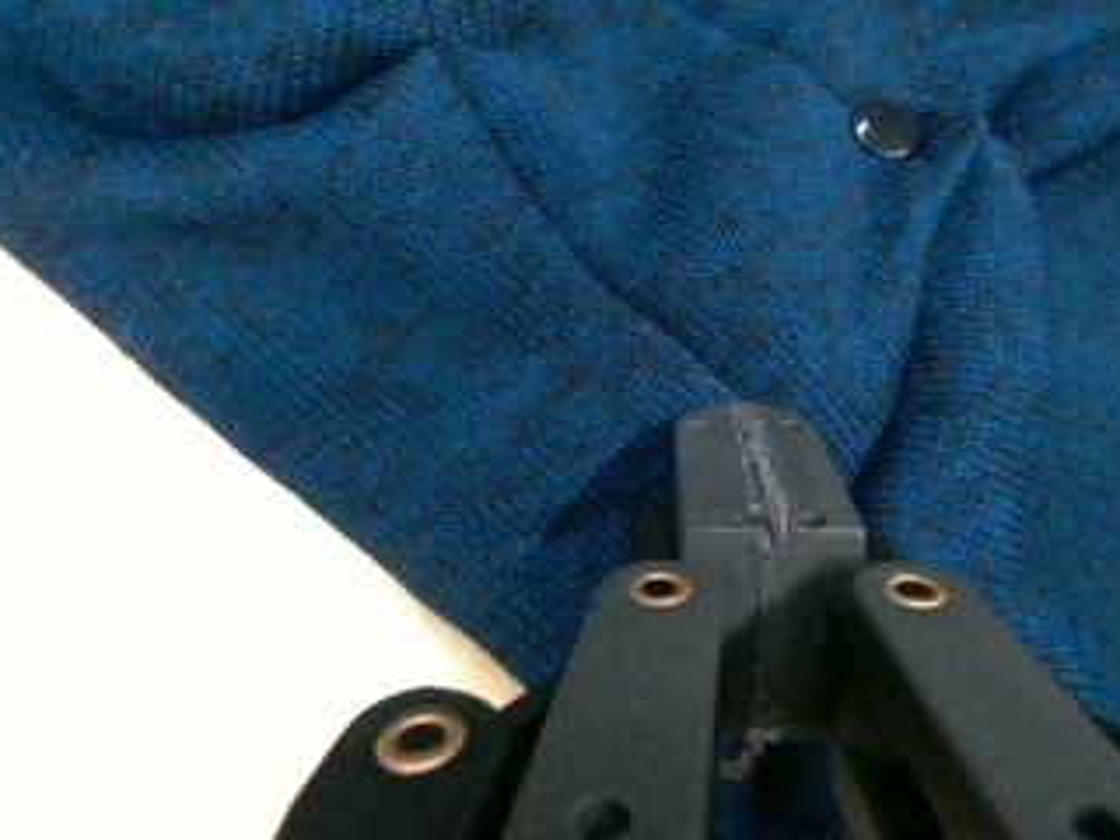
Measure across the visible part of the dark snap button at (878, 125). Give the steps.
True size ≈ 1.3 cm
Edges: (852, 112), (918, 145)
Size in pixels = √((918 - 852)² + (145 - 112)²) = 74 px
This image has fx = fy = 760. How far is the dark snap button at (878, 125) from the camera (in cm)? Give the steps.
Depth = focal length · true size / size in pixels = 760 · 1.3 / 74 = 13.4 cm
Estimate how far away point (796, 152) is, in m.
0.131
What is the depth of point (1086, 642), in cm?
10.1
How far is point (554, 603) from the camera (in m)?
0.090
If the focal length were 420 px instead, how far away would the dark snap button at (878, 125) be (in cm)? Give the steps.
Depth = focal length · true size / size in pixels = 420 · 1.3 / 74 = 7.4 cm
